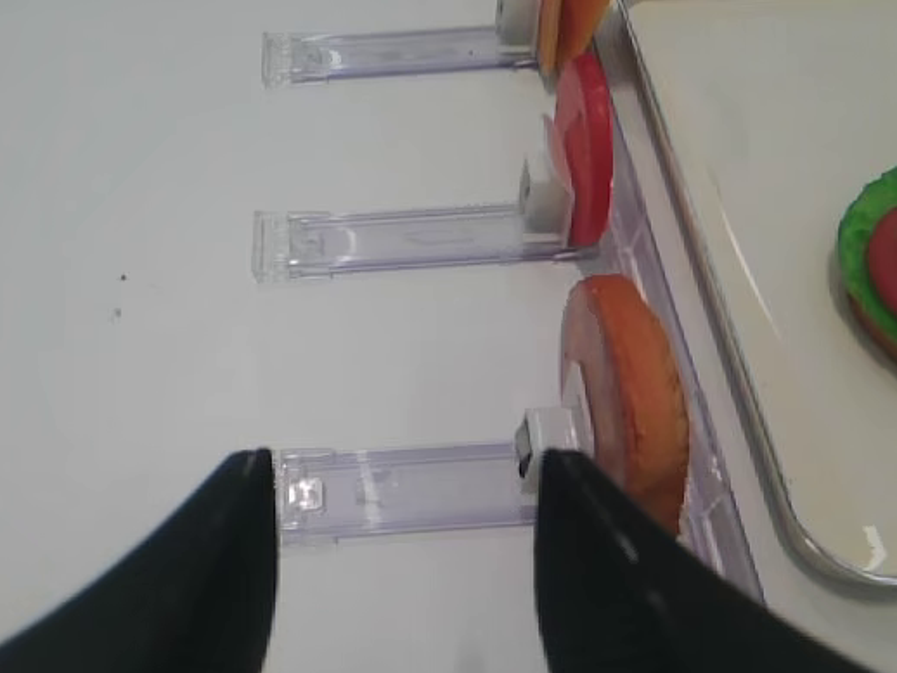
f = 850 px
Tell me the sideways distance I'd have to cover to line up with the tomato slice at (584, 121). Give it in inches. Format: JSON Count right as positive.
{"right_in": 3.0}
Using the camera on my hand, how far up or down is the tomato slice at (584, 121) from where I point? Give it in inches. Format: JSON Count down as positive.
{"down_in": -0.3}
